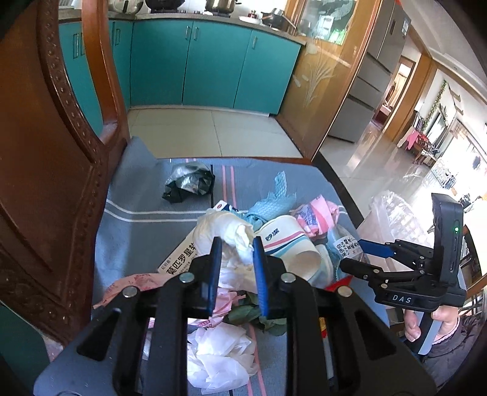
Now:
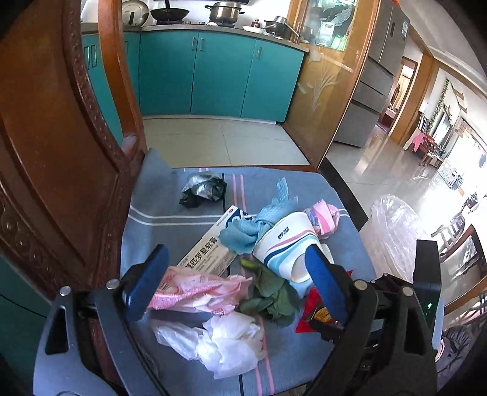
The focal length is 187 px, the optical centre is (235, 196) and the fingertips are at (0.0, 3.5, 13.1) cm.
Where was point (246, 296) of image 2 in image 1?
[236, 303]
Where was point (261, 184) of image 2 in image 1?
[253, 177]
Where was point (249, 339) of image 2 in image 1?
[239, 354]
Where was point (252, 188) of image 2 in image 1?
[243, 181]
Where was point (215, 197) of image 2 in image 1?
[201, 191]
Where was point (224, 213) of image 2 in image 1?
[212, 208]
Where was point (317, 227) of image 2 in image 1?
[314, 226]
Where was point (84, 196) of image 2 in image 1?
[50, 190]
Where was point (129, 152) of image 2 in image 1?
[108, 141]
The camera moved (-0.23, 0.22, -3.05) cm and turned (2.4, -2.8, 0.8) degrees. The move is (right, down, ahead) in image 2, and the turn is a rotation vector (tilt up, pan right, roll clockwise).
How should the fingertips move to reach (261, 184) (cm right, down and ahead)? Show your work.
Same point in image 1: (253, 177)
Lens distortion: small
Corrected for the turn = (253, 177) rotated by (-2.4, 2.8, -0.8) degrees = (262, 184)
Parallax in x = 262 - 261 = 1 px, too small to triangulate
Depth by eye ~ 35.5 cm
Right of the camera = (x - centre x) * depth / focal length = (261 - 235) * 35.5 / 187 = 4.9 cm
Down from the camera = (y - centre y) * depth / focal length = (184 - 196) * 35.5 / 187 = -2.3 cm
From the fingertips = (right, down, depth) - fingertips = (4.9, -2.3, 35.5) - (0.0, 3.5, 13.1) = (4.9, -5.8, 22.4) cm
Between the fingers? no
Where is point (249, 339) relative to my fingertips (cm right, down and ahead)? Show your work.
Same point in image 1: (239, 354)
Lens distortion: too large to triangulate
Depth by eye ~ 14.1 cm
Right of the camera ~ 1.3 cm
Down from the camera ~ 13.8 cm
From the fingertips = (right, down, depth) - fingertips = (1.3, 13.8, 14.1) - (0.0, 3.5, 13.1) = (1.3, 10.3, 1.0) cm
Between the fingers? no
